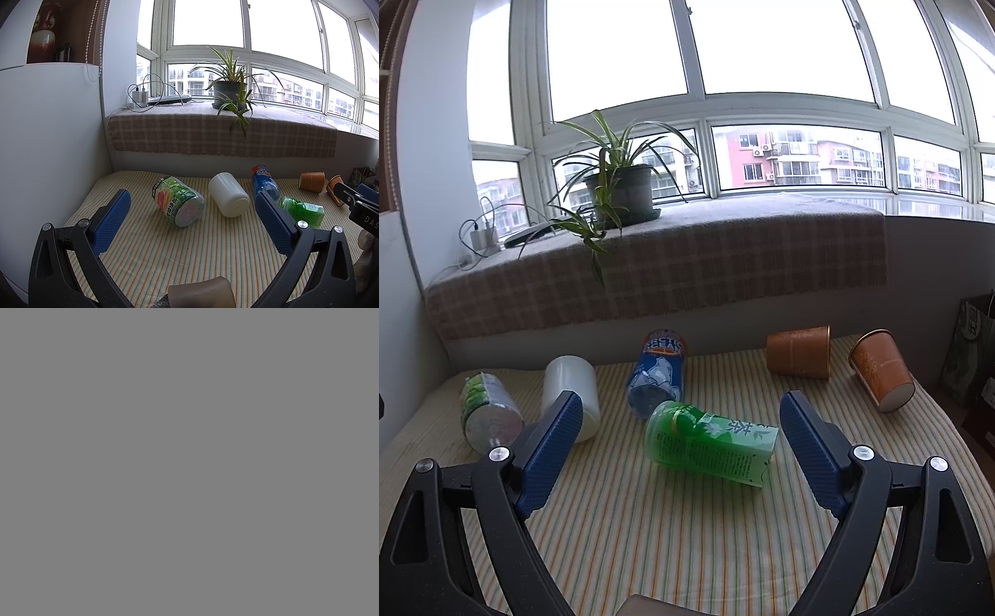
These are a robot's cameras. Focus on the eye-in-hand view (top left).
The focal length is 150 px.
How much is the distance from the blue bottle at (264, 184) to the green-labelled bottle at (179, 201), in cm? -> about 21.1 cm
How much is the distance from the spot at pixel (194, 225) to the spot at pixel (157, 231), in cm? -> about 8.0 cm
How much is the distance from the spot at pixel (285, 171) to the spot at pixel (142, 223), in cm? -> about 49.0 cm
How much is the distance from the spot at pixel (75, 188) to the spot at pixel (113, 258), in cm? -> about 25.1 cm
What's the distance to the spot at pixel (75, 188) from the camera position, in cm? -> about 33.6 cm
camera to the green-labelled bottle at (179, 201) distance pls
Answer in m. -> about 0.262 m
